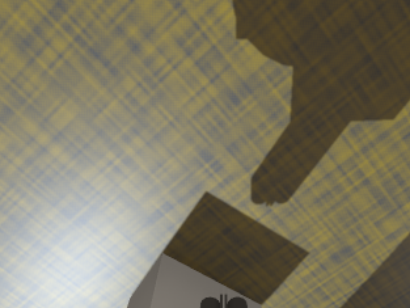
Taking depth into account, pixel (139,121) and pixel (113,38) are 1.2 inches apart.
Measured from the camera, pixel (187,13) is 4.8 inches away.
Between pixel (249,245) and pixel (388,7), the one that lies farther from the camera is pixel (249,245).
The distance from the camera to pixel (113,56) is 5.0 inches.
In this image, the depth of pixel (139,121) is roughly 5.3 inches.
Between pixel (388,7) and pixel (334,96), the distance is 1.4 inches.
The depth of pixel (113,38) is 5.0 inches.
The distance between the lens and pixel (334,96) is 5.1 inches.
